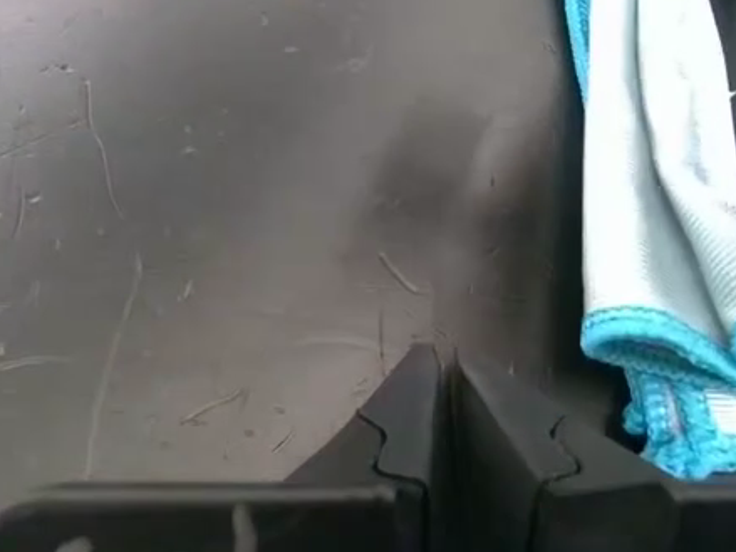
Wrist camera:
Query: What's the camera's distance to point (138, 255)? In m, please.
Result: about 0.124 metres
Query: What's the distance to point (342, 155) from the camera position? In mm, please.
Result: about 138 millimetres
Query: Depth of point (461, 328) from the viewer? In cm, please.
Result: about 12.0 centimetres
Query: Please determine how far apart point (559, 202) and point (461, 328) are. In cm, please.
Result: about 4.4 centimetres
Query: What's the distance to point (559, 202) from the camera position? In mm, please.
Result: about 135 millimetres
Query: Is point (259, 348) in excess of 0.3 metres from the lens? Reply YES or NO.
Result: NO
